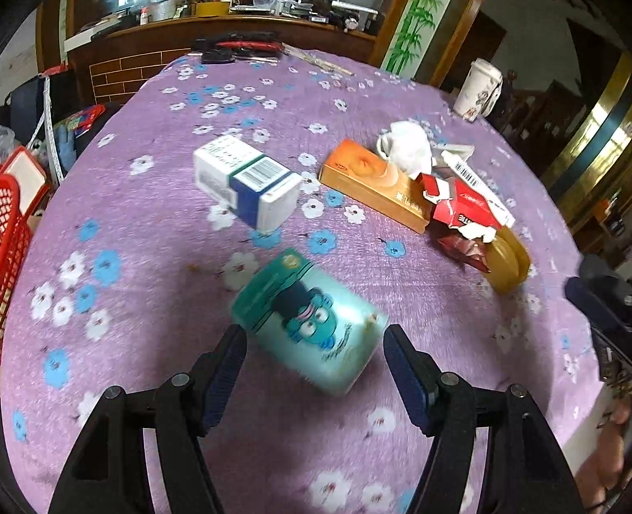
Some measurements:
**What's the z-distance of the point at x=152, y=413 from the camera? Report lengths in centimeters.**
5.6 cm

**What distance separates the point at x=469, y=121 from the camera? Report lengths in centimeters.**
51.5 cm

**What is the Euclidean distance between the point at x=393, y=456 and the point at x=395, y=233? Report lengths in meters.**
0.169 m

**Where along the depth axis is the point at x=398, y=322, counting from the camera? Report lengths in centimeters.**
16.1 cm

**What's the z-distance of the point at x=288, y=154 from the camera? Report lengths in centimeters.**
22.8 cm

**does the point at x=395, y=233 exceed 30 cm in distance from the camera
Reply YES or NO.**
NO

